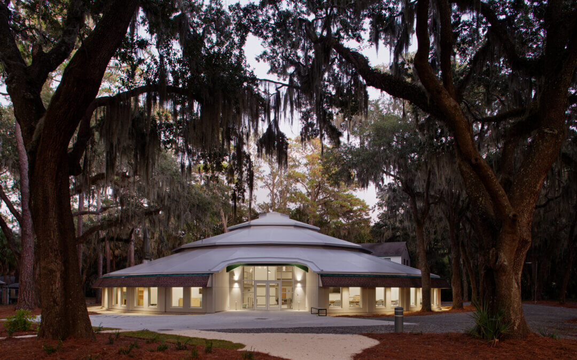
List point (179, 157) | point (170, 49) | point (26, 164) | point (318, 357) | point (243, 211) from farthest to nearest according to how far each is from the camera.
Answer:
1. point (243, 211)
2. point (26, 164)
3. point (179, 157)
4. point (170, 49)
5. point (318, 357)

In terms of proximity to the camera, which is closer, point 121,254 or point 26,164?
point 26,164

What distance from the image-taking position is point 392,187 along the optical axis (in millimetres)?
25688

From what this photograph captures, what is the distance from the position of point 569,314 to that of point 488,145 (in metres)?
9.90

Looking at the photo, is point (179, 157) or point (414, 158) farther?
point (414, 158)

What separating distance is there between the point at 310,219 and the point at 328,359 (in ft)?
103

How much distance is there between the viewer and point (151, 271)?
22.0 m

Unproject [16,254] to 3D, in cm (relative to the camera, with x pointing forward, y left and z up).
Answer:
(2084, 1315, -359)

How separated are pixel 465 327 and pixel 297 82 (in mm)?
9385

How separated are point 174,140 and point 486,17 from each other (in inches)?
361

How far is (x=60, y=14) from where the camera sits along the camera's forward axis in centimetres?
1205

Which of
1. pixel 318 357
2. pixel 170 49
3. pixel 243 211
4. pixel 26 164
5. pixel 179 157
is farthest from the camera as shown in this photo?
pixel 243 211

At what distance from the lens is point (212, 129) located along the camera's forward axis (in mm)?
11406

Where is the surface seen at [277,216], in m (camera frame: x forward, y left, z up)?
(29.23, 0.78, -2.46)

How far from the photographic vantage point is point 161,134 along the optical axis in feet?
41.4

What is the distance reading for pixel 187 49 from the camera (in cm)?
1034

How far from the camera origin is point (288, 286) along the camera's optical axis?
2309 cm

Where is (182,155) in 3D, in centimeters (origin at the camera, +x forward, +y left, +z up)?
(1295, 318, 74)

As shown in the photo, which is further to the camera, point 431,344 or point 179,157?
point 179,157

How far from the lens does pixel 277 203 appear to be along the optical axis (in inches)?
1614

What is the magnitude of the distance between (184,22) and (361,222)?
30993 mm

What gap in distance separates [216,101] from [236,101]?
2.10ft

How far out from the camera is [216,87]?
1083cm
